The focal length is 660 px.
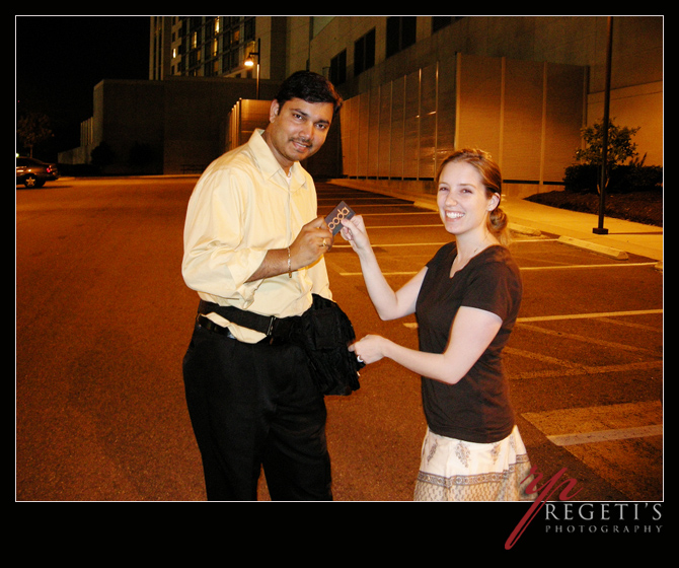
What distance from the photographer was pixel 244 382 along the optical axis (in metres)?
2.66

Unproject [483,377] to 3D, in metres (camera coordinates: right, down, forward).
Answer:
(0.54, 0.35, 2.50)

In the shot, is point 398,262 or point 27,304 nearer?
point 27,304

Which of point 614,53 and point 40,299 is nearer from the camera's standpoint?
point 40,299

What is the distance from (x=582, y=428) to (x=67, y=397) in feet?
13.1

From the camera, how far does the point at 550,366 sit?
242 inches

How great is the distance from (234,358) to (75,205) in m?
22.1

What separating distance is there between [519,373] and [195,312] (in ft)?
13.6

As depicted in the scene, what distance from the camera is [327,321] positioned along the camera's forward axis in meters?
2.68

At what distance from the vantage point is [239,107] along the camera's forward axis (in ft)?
132

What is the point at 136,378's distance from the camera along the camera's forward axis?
5809 mm

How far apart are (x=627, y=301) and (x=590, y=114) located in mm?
18230

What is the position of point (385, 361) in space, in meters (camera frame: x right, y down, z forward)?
(0.44, 0.75, 6.39)

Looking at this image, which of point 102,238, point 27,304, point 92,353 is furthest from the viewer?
point 102,238

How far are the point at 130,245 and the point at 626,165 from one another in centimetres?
1573

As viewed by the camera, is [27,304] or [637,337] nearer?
[637,337]

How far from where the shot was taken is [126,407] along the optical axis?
5.18 m

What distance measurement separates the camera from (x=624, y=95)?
22.5 m

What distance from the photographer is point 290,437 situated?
110 inches

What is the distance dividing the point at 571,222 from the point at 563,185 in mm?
8428

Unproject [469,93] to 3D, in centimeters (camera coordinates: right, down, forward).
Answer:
(477, -696, 2431)

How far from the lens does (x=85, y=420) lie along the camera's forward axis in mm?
4918

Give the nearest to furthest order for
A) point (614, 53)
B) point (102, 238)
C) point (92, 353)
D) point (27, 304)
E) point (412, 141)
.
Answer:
point (92, 353) → point (27, 304) → point (102, 238) → point (614, 53) → point (412, 141)
